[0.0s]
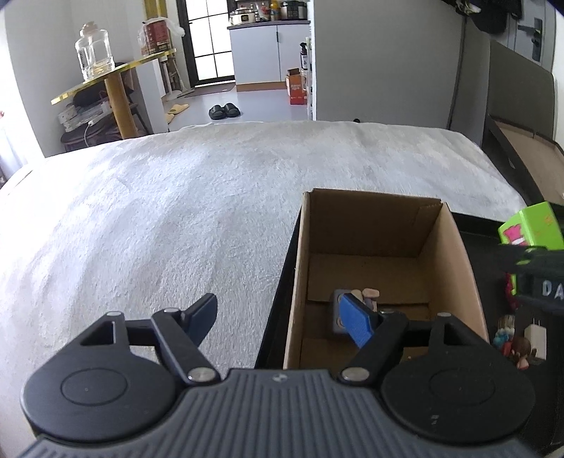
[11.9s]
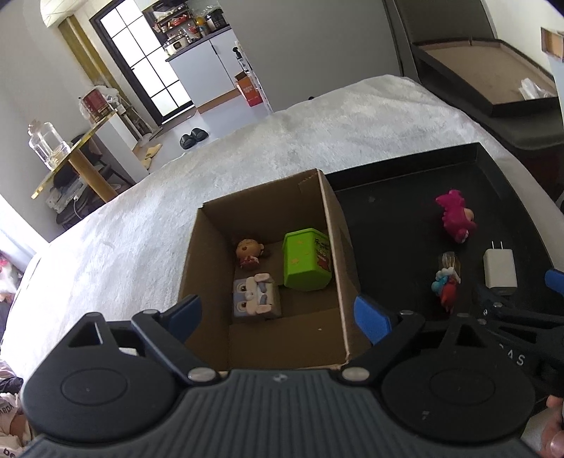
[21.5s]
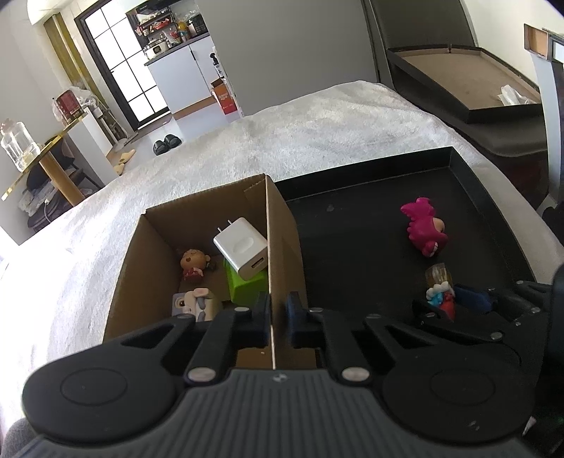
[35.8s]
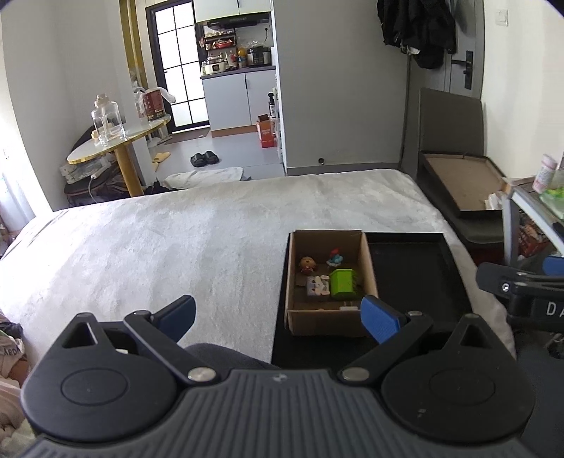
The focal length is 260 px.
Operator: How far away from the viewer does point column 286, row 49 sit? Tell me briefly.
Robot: 1.345 m, roughly.
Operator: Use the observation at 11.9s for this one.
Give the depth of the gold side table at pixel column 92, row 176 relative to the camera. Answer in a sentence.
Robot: The depth is 0.945 m.
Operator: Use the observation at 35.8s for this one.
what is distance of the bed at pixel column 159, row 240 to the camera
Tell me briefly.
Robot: Roughly 0.728 m.
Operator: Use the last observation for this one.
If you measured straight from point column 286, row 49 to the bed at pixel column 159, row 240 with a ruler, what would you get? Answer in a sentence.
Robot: I get 1.390 m.
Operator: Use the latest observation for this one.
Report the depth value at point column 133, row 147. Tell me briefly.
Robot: 1.614 m from the camera.
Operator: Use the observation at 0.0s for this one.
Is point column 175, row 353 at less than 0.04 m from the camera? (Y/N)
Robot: N
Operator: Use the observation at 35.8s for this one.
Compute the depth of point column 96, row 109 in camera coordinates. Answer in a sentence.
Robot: I'd estimate 0.750 m.
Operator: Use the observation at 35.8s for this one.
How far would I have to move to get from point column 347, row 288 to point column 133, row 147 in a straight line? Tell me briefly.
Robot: Around 1.792 m, point to point.
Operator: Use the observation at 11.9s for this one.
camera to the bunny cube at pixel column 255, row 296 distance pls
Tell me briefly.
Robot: Approximately 0.266 m.
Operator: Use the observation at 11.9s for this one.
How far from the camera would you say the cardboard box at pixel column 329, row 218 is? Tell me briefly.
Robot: Roughly 0.221 m.
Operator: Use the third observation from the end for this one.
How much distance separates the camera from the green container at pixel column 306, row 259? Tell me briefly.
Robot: About 0.255 m.
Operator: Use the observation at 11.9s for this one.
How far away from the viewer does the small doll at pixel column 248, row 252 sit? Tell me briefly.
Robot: 0.322 m from the camera.
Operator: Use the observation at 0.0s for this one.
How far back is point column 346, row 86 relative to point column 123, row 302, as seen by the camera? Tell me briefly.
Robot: Approximately 1.038 m.
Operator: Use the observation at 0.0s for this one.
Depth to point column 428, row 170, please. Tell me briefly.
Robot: Around 0.461 m.
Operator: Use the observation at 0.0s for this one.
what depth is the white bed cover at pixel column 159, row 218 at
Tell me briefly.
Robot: Approximately 0.402 m.
